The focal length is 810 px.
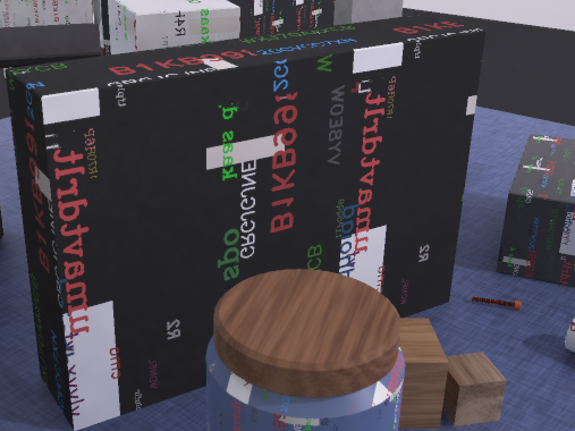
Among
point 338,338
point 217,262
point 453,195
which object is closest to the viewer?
point 338,338

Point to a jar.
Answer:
[303, 383]

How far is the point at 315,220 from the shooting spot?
0.48m

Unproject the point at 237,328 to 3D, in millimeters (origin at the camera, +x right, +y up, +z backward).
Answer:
(-18, -42, -299)

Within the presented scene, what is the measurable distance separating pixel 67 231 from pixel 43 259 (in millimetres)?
35

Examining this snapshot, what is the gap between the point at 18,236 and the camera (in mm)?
648

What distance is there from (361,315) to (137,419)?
0.634 feet

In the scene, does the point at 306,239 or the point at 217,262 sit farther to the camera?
the point at 306,239

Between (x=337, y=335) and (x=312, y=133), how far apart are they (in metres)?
0.18

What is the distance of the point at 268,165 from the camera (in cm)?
44.3

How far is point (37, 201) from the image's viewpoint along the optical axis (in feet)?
1.31

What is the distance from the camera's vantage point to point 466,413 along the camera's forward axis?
0.46m

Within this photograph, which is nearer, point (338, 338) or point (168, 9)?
point (338, 338)

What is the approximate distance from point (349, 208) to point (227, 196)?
0.291ft

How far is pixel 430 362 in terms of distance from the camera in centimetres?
43.6

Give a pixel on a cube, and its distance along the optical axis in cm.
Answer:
[473,389], 44.9 cm

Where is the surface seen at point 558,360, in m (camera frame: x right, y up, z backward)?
(0.168, -0.090, -0.521)

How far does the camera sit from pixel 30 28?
2523 millimetres

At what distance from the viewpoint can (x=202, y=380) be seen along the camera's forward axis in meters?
0.47
